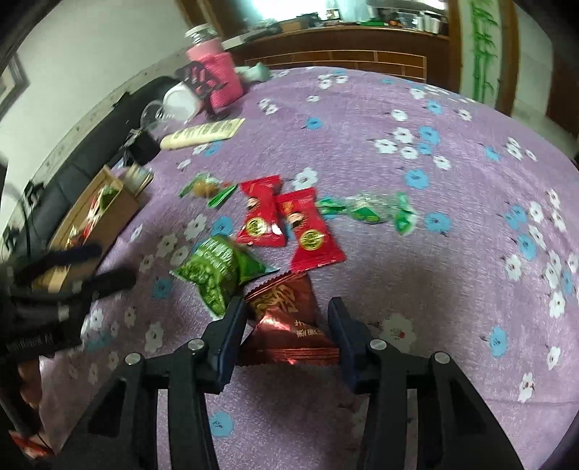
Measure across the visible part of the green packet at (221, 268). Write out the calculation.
Actual span ~ 3.6 cm
Opposite edges: (200, 244), (238, 287)
Span in pixels = sqrt((238 - 200)**2 + (287 - 244)**2) = 57 px
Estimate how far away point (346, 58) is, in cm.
65.8
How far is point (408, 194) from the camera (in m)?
0.155
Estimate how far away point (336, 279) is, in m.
0.135
